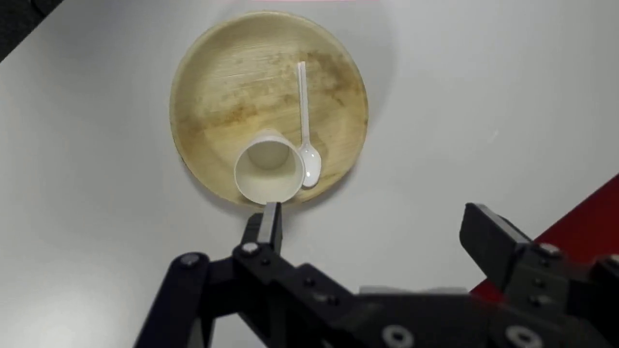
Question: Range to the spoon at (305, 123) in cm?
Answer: 45 cm

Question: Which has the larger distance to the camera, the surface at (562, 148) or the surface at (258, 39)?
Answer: the surface at (562, 148)

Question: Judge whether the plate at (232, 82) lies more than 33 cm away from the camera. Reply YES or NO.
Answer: YES

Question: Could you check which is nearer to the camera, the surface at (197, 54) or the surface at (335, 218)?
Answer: the surface at (197, 54)

